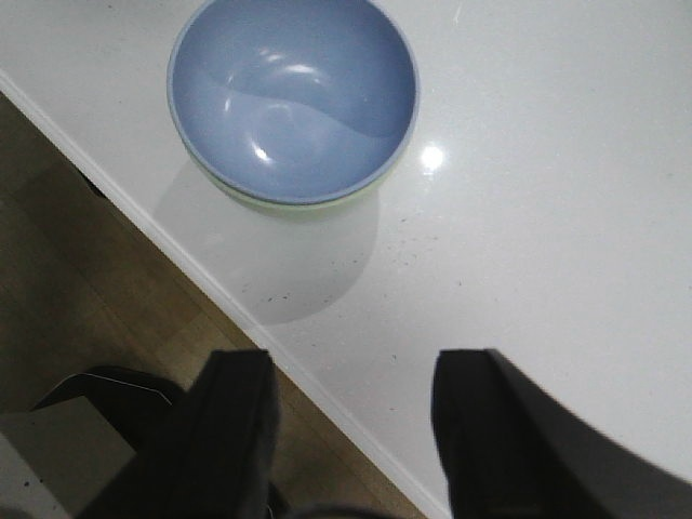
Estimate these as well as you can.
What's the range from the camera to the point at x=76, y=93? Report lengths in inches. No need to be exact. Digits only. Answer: 14
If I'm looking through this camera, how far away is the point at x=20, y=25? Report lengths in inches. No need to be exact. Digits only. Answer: 15
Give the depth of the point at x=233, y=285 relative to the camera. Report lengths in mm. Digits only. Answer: 323
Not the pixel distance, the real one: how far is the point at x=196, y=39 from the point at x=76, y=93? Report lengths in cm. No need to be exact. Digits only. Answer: 12
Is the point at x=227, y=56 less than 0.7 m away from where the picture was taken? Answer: Yes
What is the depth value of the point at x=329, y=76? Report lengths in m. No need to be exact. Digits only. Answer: 0.35
